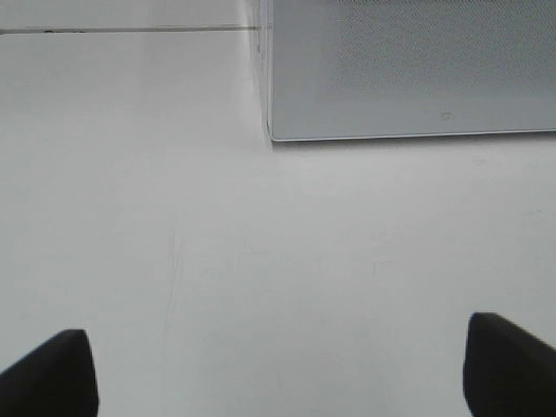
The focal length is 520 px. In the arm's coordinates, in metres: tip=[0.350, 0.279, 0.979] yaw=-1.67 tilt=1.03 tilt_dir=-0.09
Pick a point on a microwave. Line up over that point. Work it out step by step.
Microwave: pixel (444, 69)
Going straight down, the gripper lands: below the image
Offset right in the image ~ 0.155 m
Offset up in the image ~ 0.375 m
Image right, in the arm's axes = (cos(yaw), sin(yaw)) = (cos(-1.67), sin(-1.67)) = (-0.099, -0.995)
Image up, in the arm's axes = (-sin(yaw), cos(yaw)) = (0.995, -0.099)
Move = offset right * image right + offset up * image up = 0.155 * (-0.099, -0.995) + 0.375 * (0.995, -0.099) = (0.358, -0.191) m
Goal = tip + move = (0.350, 0.279) + (0.358, -0.191) = (0.708, 0.088) m
Distance to move = sqrt(0.358**2 + (-0.191)**2) = 0.406 m
Lined up to begin with (within 0.02 m)? 0.406 >= 0.02, so no
